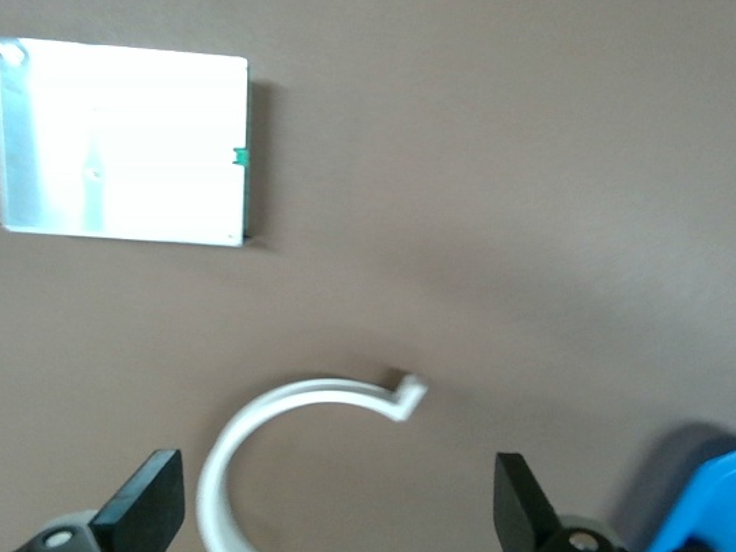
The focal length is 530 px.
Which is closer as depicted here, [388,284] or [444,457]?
[388,284]

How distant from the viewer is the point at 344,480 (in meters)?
0.359

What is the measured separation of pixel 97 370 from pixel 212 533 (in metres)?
0.129

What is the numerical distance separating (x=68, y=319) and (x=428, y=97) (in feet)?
0.864

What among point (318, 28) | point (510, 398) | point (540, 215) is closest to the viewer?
point (318, 28)

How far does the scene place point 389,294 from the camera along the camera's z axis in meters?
0.335

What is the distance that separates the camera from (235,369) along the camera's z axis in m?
0.343

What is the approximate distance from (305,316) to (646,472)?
0.847ft

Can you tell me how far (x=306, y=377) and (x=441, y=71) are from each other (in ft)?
0.679

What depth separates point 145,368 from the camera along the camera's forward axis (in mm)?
342

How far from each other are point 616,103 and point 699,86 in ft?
0.167

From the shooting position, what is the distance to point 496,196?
32.5 cm

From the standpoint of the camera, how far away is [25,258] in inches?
12.94

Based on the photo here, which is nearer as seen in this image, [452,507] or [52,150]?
[52,150]

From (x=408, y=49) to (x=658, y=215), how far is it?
18.5cm

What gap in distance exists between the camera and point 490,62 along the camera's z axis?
1.020 ft

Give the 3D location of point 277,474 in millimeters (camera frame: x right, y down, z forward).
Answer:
(-61, 135, 357)

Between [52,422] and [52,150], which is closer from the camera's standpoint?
[52,150]

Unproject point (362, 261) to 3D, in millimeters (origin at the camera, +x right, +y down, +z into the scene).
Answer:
(-3, -9, 331)

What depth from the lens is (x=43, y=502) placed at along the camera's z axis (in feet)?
1.177

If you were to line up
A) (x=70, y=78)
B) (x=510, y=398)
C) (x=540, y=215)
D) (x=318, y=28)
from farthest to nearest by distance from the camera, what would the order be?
1. (x=510, y=398)
2. (x=540, y=215)
3. (x=318, y=28)
4. (x=70, y=78)

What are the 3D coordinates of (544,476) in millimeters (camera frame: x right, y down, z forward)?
(121, 137, 360)

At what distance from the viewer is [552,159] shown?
32.2 cm
